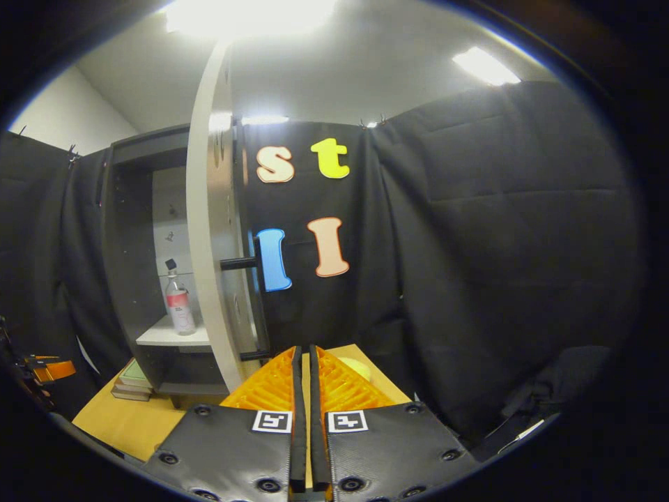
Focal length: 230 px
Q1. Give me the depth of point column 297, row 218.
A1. 0.993 metres, roughly.

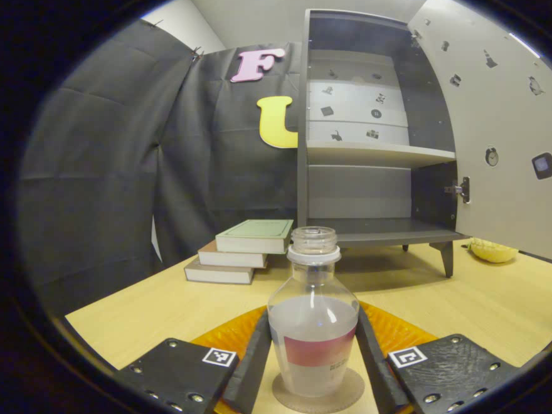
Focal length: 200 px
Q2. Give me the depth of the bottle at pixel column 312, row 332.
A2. 0.092 metres, roughly.

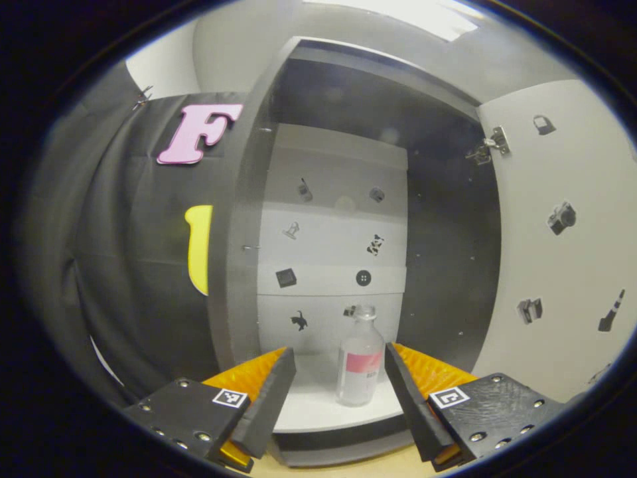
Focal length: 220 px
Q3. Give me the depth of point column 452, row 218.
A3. 0.390 metres, roughly.

